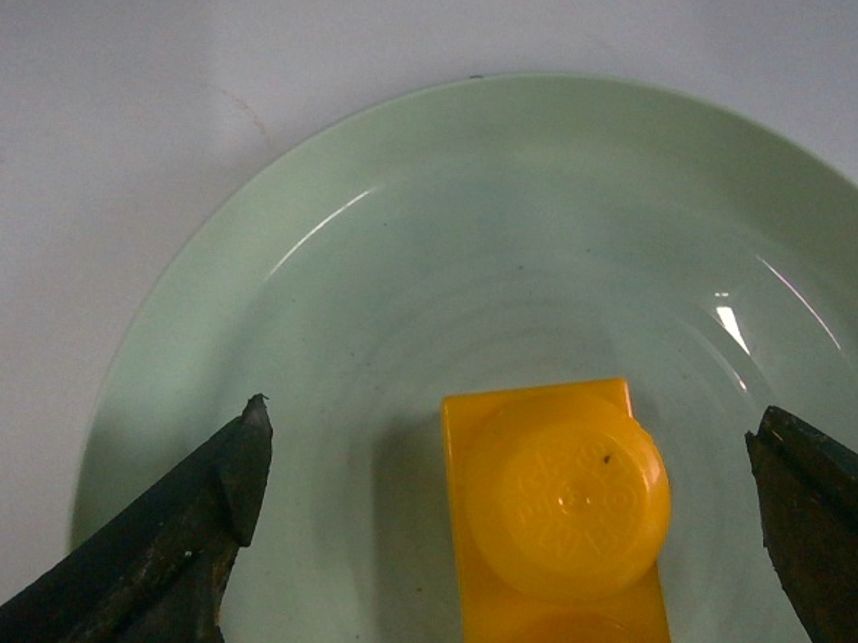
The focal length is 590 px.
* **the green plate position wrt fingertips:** 3.5 cm left; 1.6 cm up; 4.9 cm forward.
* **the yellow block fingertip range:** 2.2 cm.
